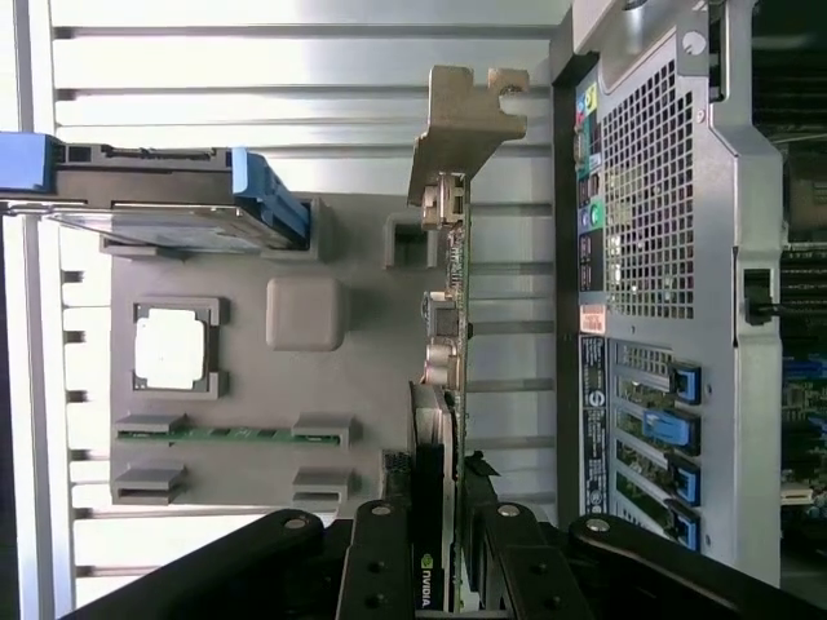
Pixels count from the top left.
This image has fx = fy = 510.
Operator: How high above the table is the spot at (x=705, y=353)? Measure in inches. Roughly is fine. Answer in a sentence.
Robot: Measured up from the table, the spot at (x=705, y=353) is at 6 inches.
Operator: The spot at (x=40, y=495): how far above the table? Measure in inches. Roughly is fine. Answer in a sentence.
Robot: The spot at (x=40, y=495) is 0 inches above the table.
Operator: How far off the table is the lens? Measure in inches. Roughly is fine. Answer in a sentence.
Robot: The camera is 14 inches above the table.
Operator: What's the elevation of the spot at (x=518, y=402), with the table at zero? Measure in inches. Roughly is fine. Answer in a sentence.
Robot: The spot at (x=518, y=402) is 0 inches above the table.
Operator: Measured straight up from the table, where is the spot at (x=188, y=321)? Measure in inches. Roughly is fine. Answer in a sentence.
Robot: Measured up from the table, the spot at (x=188, y=321) is at 1 inch.
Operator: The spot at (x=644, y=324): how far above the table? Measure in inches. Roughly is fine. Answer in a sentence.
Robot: Relative to the table, the height of the spot at (x=644, y=324) is 4 inches.
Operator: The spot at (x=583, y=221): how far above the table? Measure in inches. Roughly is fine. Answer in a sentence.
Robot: Measured up from the table, the spot at (x=583, y=221) is at 1 inch.
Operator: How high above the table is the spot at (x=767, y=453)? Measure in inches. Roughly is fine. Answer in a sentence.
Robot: Relative to the table, the height of the spot at (x=767, y=453) is 7 inches.
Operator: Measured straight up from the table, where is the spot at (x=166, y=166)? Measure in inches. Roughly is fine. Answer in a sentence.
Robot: Measured up from the table, the spot at (x=166, y=166) is at 6 inches.
